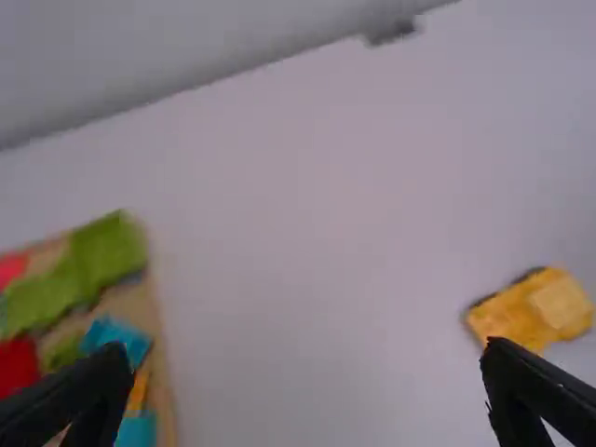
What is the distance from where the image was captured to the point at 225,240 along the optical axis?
1.280ft

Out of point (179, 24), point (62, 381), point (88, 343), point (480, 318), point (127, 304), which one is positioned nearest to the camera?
point (62, 381)

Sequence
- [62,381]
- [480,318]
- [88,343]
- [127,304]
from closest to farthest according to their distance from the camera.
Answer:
[62,381], [480,318], [88,343], [127,304]

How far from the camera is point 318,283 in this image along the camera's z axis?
1.188ft

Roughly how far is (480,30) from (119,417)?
1.740 ft

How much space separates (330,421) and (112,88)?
0.46 metres

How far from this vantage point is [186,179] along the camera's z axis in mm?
423

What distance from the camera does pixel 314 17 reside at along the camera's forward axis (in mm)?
457

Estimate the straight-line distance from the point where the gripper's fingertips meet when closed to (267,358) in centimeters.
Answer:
26.7

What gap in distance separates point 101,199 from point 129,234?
9.0cm

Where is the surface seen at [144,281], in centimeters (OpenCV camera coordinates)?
(-17.0, 5.8, 38.1)

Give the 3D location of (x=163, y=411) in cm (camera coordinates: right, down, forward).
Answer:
(-13.2, 17.1, 33.5)

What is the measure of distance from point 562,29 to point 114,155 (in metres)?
0.56

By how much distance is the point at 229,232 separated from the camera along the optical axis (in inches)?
15.48

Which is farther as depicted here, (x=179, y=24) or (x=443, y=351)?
(x=179, y=24)

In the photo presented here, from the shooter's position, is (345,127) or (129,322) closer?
(129,322)

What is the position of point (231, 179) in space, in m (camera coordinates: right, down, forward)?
(-0.085, -0.055, 0.416)

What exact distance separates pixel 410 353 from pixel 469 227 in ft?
0.45

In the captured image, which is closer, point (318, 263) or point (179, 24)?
point (318, 263)

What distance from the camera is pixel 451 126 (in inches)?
15.91

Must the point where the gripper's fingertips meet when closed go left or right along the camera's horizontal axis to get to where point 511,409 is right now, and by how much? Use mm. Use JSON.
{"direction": "right", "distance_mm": 47}

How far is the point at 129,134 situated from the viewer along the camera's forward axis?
457 mm

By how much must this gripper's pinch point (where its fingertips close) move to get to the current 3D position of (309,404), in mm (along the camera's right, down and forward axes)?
(3, 125, 231)

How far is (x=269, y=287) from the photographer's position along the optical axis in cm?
36.7

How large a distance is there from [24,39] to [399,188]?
41.9 cm

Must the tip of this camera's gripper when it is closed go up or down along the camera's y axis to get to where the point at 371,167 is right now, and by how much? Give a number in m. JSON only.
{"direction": "up", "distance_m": 0.100}

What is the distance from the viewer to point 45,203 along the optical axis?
43.6 cm
